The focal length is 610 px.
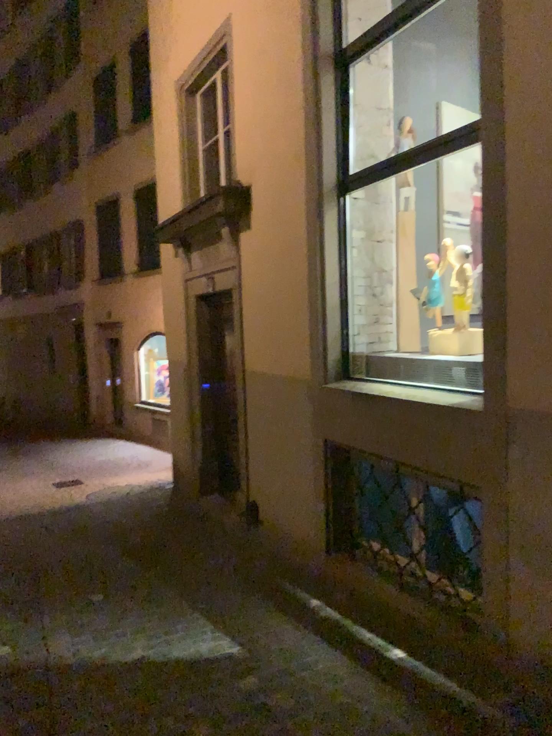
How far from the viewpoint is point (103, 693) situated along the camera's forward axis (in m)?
2.97

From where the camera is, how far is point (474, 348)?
3781 millimetres

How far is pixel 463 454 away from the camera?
3.08 m

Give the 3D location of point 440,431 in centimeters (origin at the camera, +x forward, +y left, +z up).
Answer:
(323, -87, -38)

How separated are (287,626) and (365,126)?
3485 mm

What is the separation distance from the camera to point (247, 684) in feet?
9.61

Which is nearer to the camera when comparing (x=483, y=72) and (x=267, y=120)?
(x=483, y=72)

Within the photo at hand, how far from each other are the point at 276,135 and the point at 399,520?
2892 mm

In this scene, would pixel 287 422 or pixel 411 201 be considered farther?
pixel 287 422

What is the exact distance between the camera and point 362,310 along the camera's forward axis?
15.4 ft

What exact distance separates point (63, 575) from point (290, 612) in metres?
1.89

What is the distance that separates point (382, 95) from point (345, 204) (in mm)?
951

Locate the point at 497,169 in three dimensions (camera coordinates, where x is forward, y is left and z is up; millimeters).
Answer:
(2711, -985, 842)

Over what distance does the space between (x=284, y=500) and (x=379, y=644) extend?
6.01 ft

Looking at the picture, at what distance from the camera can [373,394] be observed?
12.3ft

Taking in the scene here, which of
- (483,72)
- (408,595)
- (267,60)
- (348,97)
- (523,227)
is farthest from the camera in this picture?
(267,60)

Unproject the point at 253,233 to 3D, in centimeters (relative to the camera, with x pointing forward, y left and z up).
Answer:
(496, 18, 103)

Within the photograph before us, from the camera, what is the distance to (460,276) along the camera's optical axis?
381 cm

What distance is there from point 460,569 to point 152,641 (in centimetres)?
180

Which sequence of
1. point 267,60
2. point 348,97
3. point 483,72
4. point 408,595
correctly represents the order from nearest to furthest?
1. point 483,72
2. point 408,595
3. point 348,97
4. point 267,60

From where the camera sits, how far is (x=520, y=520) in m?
2.72

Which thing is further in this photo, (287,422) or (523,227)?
(287,422)

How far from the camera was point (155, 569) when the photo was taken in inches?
183
